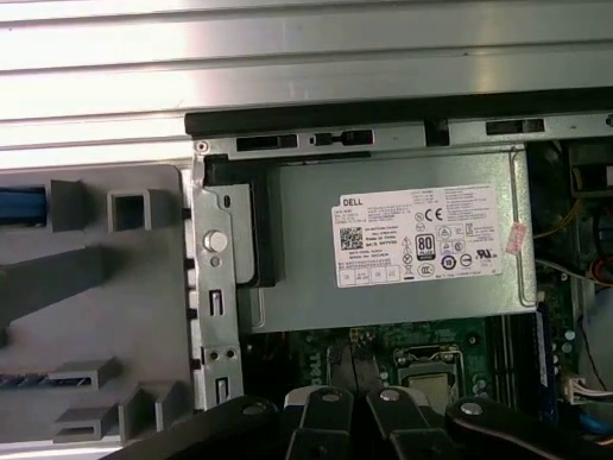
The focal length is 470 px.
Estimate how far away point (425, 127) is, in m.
0.210
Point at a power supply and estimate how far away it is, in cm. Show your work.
Pixel: (400, 239)
Edge pixels: (278, 234), (528, 215)
Size in pixels = √((528 − 278)² + (234 − 215)²) = 251 px
Real size ≈ 11.7 cm
Distance from the camera = focal length × real size / size in pixels = 470 × 11.7 / 251 = 21.9 cm
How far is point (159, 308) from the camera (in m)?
0.364
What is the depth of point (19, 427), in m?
0.356
